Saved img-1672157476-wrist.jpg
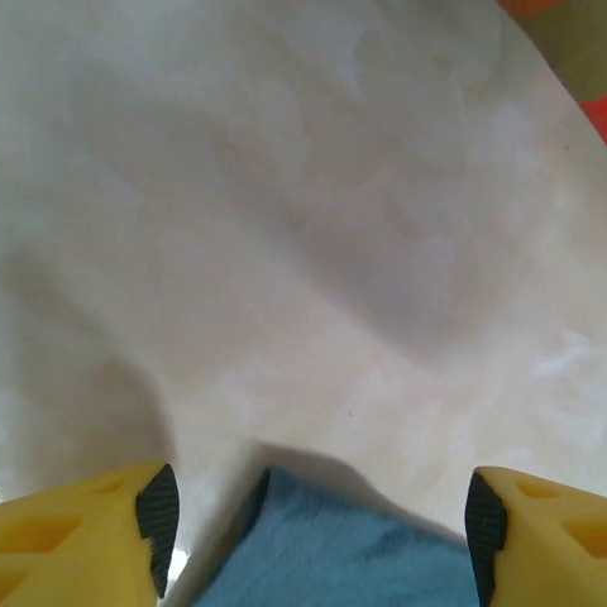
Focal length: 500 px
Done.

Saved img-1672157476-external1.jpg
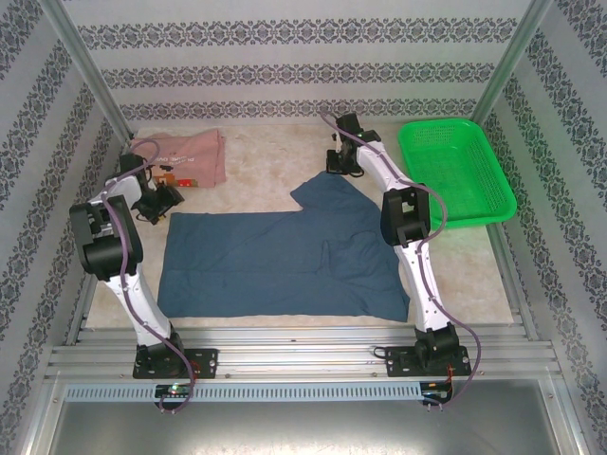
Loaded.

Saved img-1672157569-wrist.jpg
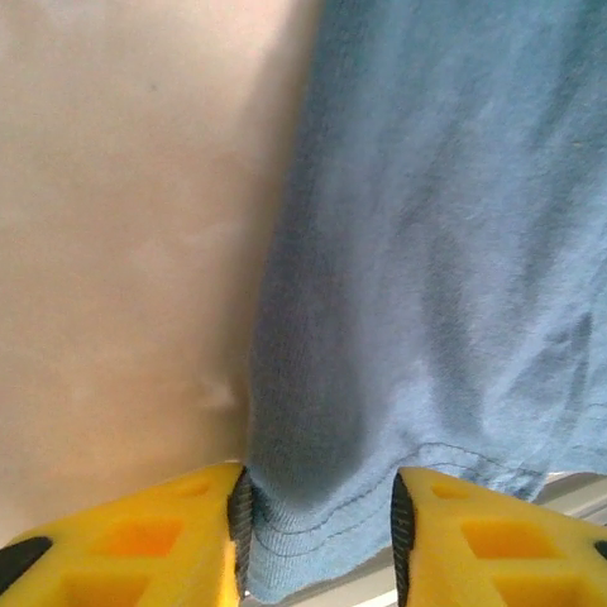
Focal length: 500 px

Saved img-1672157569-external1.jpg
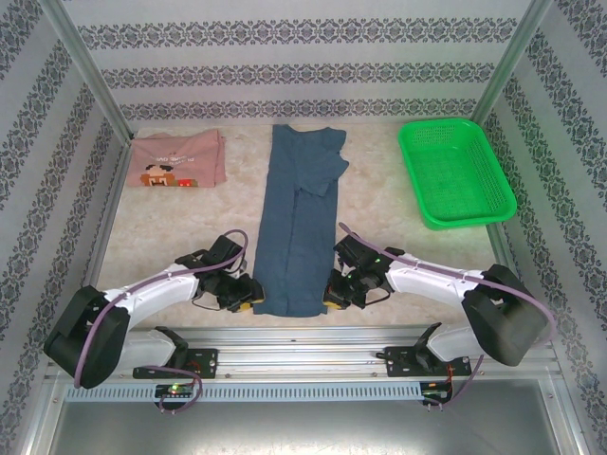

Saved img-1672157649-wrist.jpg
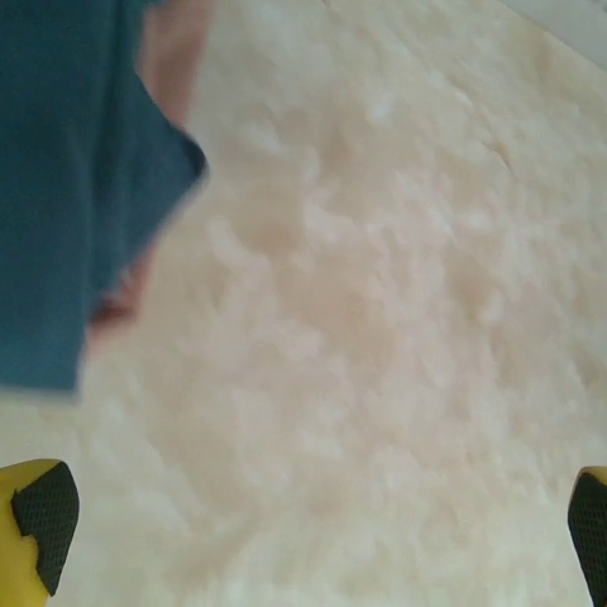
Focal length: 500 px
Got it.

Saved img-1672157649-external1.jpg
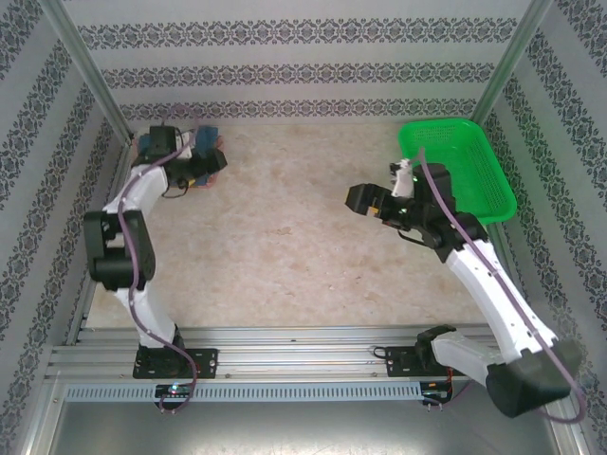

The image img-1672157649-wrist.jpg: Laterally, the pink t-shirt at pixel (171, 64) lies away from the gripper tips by 5.9 centimetres to the left.
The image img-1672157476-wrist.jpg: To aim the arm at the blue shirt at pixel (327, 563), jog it 0.1 centimetres to the right and 3.0 centimetres down.
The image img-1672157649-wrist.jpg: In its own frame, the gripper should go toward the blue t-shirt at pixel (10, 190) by 8.7 centimetres to the left and 4.1 centimetres up.
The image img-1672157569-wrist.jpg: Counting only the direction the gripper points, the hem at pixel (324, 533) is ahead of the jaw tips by 0.9 centimetres.
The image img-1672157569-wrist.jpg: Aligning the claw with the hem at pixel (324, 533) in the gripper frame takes 0.1 centimetres to the right and 2.3 centimetres down.
